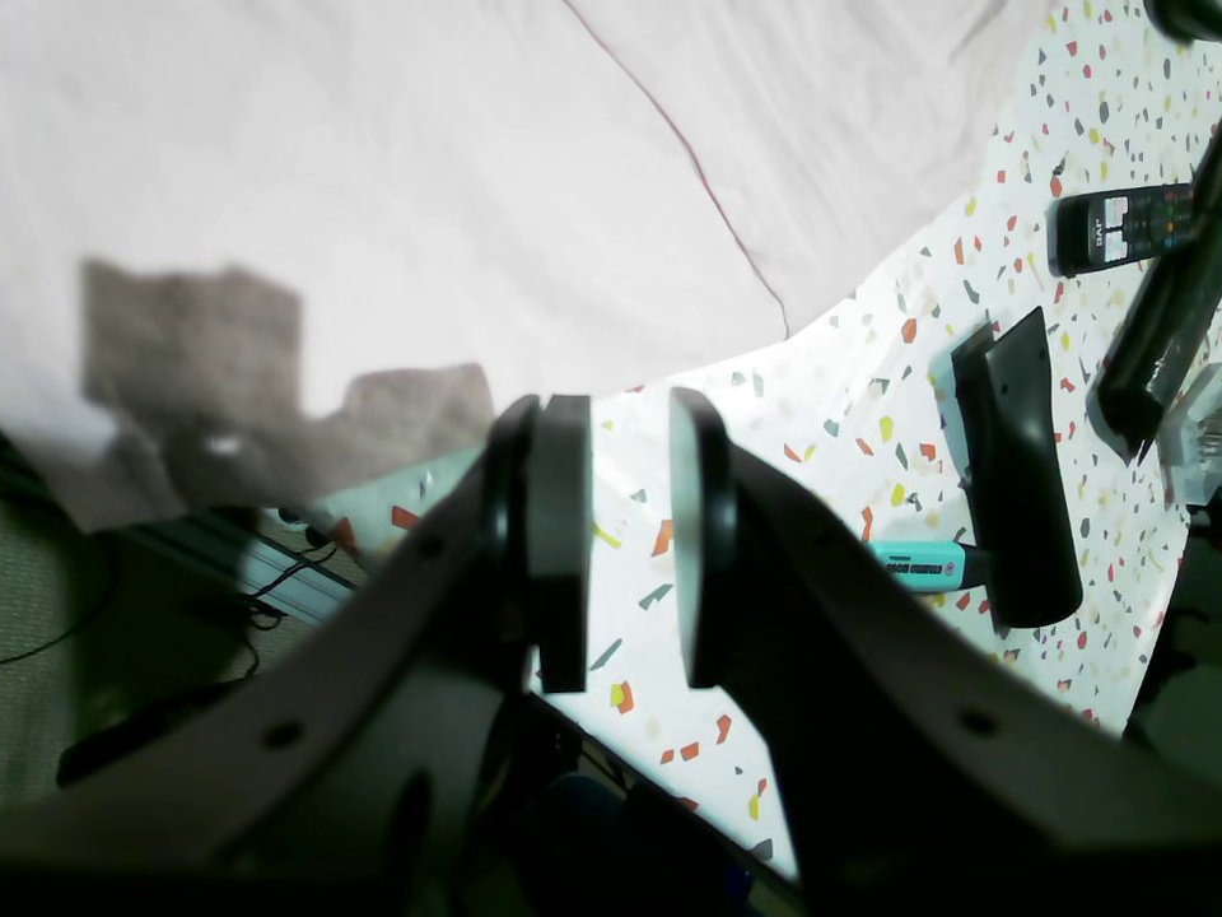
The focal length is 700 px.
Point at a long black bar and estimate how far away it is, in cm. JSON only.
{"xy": [1189, 269], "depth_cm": 46.7}
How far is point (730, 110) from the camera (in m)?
0.267
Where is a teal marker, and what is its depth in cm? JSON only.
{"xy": [922, 562], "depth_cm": 34.9}
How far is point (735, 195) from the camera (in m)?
0.273
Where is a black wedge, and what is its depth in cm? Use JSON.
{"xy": [1016, 471], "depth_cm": 37.7}
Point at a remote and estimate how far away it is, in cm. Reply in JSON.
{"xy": [1124, 223], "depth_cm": 41.7}
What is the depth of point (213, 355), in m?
0.183
